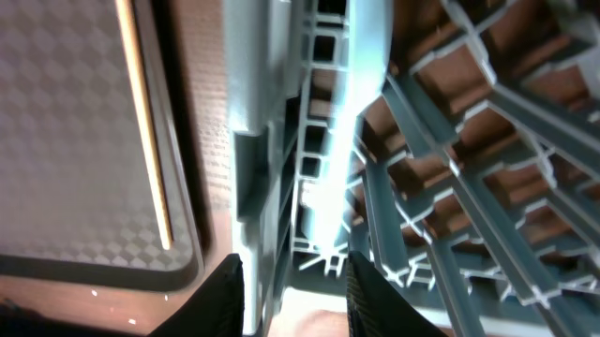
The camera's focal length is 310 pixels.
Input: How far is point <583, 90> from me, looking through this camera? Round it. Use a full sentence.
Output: From where the picture was taken, point <583, 90> is about 6in away.
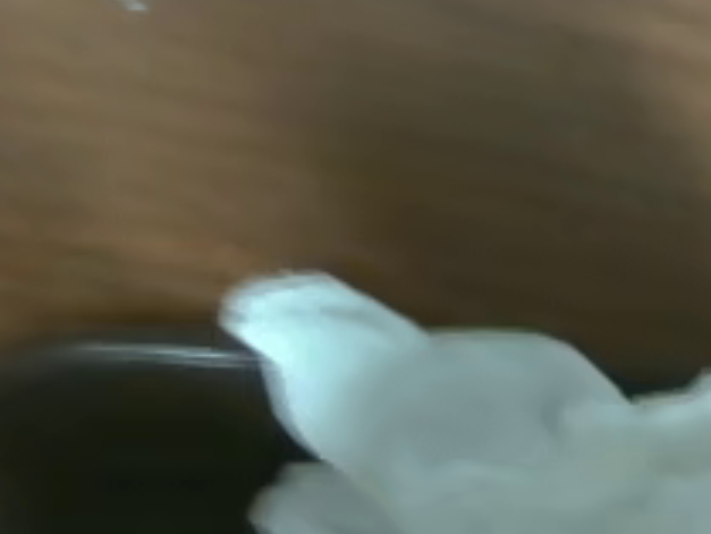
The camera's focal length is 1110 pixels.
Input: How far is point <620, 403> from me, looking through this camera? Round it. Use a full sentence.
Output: From where the picture was taken, point <620, 403> is about 6in away.
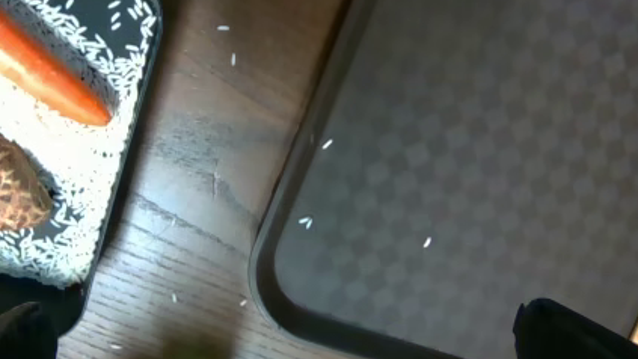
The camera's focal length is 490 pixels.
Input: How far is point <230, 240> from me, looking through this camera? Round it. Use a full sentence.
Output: From where the picture was taken, point <230, 240> is about 11in away.
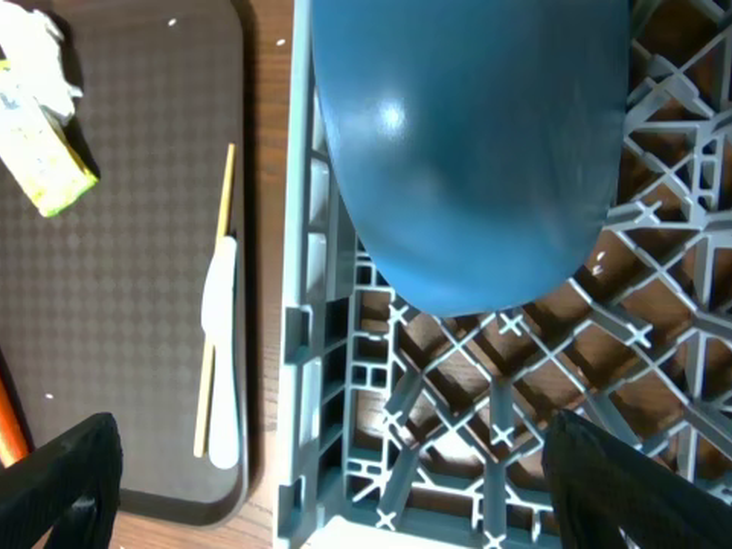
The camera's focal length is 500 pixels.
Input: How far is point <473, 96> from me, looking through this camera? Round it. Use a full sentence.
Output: From where the picture was taken, point <473, 96> is about 5in away.
